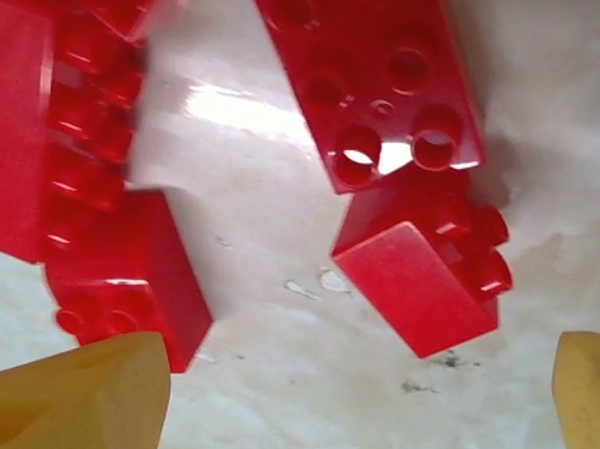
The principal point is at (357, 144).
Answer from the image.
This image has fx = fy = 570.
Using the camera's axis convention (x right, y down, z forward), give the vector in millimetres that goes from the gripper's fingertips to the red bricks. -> (-53, -60, 10)
